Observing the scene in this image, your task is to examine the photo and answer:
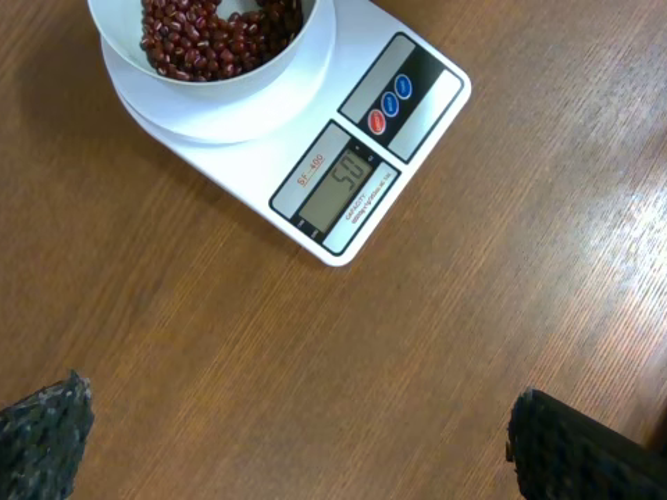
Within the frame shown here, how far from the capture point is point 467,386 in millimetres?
291

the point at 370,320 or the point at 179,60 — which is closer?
the point at 179,60

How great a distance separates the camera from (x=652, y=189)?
31.2 cm

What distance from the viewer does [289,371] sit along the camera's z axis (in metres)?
0.29

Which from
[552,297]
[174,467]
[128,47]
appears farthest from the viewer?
[552,297]

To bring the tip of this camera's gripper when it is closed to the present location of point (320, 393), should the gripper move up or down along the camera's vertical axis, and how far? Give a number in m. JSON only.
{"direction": "down", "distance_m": 0.057}

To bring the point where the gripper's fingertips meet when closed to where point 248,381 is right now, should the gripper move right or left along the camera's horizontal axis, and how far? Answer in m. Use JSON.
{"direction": "left", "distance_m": 0.048}

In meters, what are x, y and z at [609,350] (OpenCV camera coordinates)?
(0.177, 0.065, 0.299)

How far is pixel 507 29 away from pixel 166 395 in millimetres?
338

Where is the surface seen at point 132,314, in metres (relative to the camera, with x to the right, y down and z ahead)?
(-0.131, 0.042, 0.285)

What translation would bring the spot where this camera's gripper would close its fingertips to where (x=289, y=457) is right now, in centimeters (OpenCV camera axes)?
(-2.1, 9.6, 18.5)

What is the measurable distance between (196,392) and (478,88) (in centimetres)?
27.6

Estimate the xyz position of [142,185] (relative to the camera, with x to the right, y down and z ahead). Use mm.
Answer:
(-128, -43, 295)

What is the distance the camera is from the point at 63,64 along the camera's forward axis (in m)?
0.30

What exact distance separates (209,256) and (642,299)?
0.934 feet

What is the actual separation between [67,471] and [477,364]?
0.836 ft

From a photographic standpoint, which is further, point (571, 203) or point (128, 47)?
point (571, 203)

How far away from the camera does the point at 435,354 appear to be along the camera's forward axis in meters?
0.29

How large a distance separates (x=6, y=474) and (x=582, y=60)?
14.81 inches

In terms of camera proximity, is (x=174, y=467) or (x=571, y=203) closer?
(x=174, y=467)

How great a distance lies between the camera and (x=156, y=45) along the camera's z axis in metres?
0.26

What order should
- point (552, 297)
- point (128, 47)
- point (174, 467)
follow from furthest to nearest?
point (552, 297) > point (174, 467) > point (128, 47)

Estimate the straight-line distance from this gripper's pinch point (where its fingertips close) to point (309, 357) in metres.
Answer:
0.20

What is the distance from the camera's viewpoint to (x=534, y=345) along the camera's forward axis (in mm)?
297

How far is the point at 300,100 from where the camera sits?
0.897 feet

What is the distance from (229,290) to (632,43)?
32.5 cm

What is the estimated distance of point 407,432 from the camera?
286 mm
